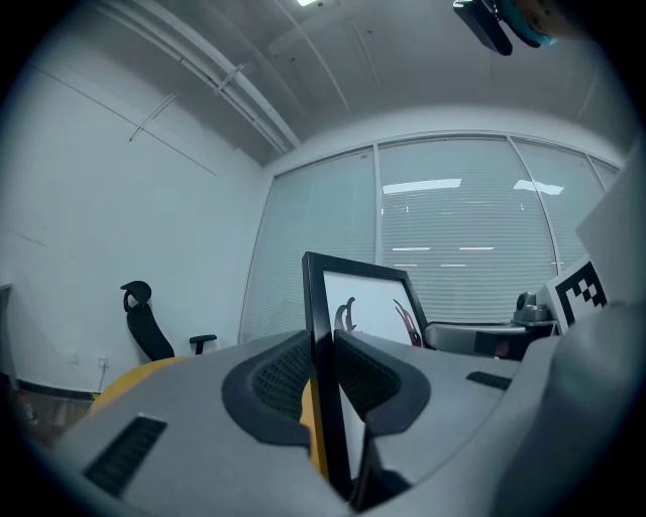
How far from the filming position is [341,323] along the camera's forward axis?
11.8cm

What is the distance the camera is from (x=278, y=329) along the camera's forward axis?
44.43 inches

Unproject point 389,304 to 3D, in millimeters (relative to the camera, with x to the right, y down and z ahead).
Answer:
(68, 50, 147)

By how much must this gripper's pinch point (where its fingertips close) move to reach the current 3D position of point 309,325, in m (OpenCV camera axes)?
(-0.019, -0.001, 0.000)

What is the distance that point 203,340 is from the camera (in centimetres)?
115.5

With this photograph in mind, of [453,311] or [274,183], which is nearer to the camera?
[453,311]

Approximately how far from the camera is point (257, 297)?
1324 mm

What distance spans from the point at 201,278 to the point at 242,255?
481 mm

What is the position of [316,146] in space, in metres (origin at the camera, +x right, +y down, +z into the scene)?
(-0.080, -1.271, 1.549)

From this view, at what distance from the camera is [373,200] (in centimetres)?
104.9

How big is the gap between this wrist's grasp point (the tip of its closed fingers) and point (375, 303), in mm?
54

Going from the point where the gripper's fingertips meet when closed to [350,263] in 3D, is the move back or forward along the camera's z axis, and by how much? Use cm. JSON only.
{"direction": "forward", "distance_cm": 4.4}

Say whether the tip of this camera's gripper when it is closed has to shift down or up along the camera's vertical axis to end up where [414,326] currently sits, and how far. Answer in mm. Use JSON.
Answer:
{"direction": "down", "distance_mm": 23}

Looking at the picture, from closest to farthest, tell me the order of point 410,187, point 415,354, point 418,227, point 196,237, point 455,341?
point 415,354
point 455,341
point 418,227
point 410,187
point 196,237

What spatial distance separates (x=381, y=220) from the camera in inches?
38.42

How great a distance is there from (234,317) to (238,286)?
32.4cm

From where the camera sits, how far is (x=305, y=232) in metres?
1.266

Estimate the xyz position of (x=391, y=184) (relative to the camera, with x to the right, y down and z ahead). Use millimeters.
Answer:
(501, -534, 1014)

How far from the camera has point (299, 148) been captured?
169.2cm

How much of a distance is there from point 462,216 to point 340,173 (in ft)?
3.366

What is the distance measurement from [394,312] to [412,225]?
91.5 centimetres

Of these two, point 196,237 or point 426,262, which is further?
point 196,237

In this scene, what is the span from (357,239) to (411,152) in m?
0.874

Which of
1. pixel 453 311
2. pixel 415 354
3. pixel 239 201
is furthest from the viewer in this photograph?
pixel 239 201

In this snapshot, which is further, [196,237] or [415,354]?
[196,237]

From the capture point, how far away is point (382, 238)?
94.3 cm

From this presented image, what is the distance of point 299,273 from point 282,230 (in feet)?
1.586
